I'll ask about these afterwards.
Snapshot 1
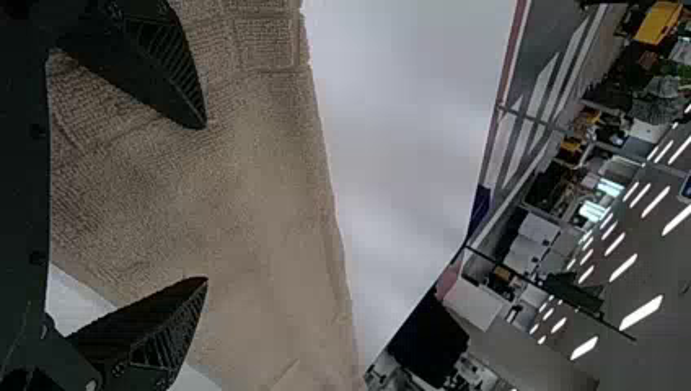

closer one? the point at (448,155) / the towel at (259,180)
the towel at (259,180)
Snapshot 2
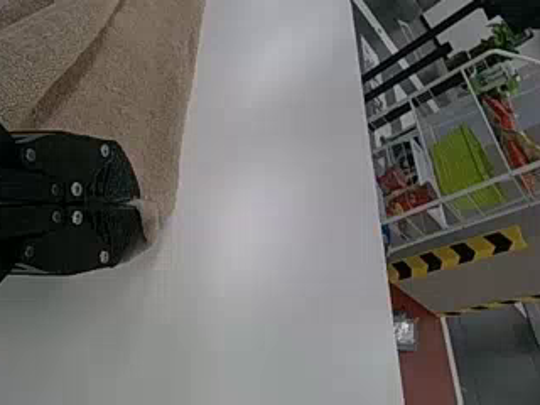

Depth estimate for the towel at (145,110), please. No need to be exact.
284 mm
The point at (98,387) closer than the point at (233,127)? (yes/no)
yes
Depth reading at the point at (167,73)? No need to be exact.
317 mm
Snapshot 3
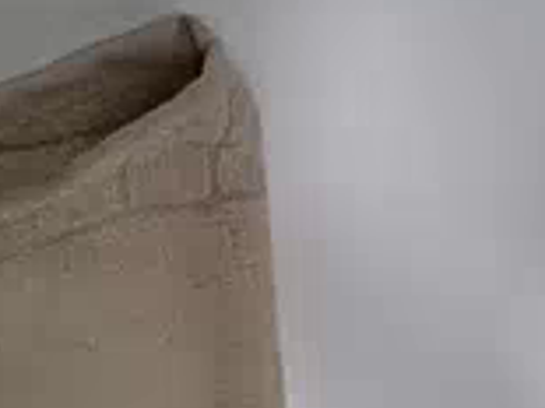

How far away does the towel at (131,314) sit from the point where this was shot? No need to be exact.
287 mm
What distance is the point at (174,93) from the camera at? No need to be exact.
235 mm
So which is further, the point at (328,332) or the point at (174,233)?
the point at (328,332)
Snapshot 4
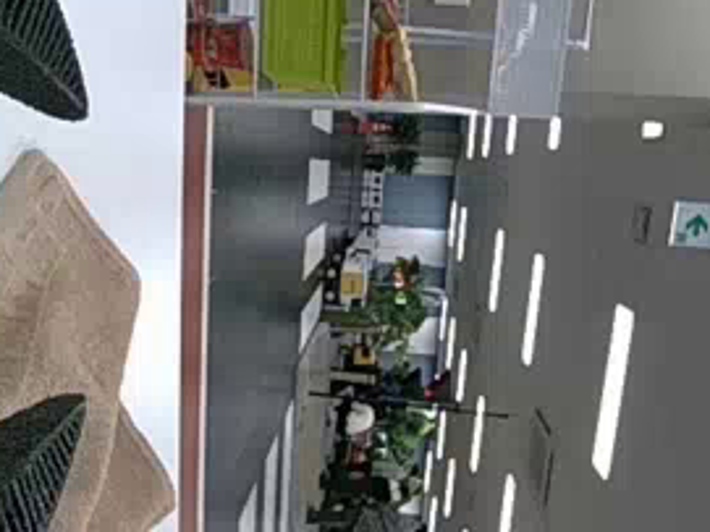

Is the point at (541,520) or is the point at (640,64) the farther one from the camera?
the point at (541,520)
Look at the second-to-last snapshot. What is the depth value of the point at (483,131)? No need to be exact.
333 mm
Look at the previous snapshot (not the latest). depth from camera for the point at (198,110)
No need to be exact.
235 mm
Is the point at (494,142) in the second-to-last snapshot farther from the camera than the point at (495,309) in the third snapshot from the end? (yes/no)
no
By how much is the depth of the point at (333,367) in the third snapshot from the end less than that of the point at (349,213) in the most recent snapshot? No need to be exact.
8759 mm
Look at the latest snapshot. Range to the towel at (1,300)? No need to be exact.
304 mm
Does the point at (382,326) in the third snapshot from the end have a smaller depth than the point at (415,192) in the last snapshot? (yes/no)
yes
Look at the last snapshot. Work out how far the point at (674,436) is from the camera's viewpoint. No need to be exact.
3472 mm
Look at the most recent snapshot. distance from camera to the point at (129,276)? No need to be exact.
408 mm
